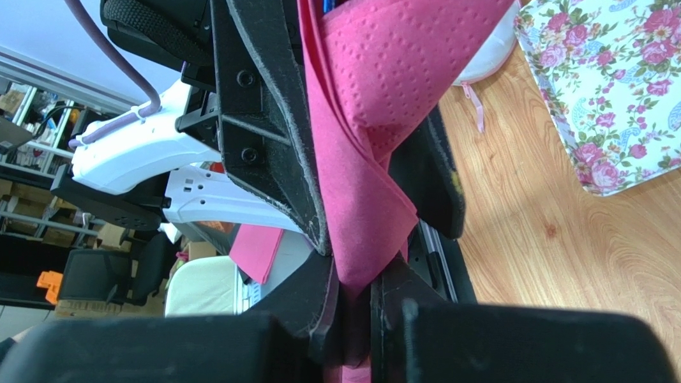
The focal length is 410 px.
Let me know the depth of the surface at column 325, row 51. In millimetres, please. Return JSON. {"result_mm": 77}
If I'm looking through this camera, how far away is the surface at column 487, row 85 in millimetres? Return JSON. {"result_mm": 577}
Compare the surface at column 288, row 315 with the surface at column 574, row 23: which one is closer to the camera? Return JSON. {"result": "surface at column 288, row 315"}
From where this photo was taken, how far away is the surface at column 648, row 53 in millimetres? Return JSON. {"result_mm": 410}
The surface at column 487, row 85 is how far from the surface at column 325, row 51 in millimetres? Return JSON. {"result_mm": 557}
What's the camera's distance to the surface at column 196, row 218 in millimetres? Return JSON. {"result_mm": 493}
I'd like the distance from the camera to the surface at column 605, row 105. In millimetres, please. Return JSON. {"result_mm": 431}
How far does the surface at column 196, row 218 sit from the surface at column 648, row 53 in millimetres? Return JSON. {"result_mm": 526}
